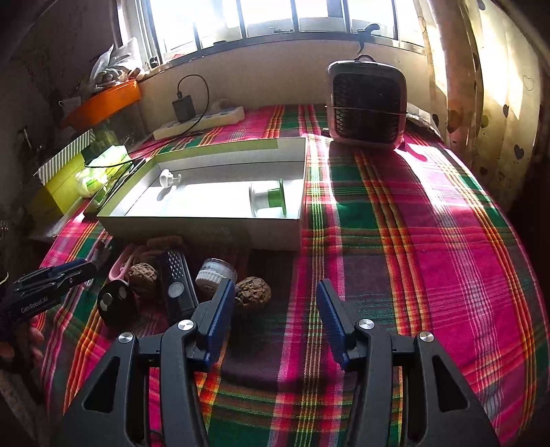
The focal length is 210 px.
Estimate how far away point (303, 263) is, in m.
0.162
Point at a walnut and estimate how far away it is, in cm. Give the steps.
Location: (253, 292)
Endpoints: (253, 276), (253, 311)
Span in pixels = 311 - 276 = 35 px
Real span ≈ 2.3 cm
Distance = focal length * real span / span in pixels = 210 * 2.3 / 35 = 13.8 cm
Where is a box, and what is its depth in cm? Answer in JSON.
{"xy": [207, 208], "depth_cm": 22.3}
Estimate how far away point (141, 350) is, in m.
0.062
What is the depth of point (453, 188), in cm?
20.2
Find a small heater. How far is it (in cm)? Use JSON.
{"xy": [367, 100], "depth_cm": 22.3}
